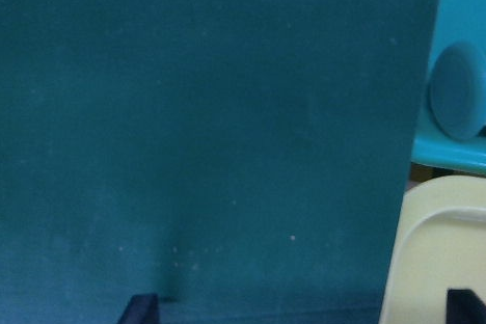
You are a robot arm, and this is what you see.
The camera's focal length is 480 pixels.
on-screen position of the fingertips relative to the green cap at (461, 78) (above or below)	below
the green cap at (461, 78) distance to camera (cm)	18.6
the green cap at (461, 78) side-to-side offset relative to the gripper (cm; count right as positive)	+6.4
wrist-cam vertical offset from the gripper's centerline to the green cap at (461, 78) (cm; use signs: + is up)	+7.4
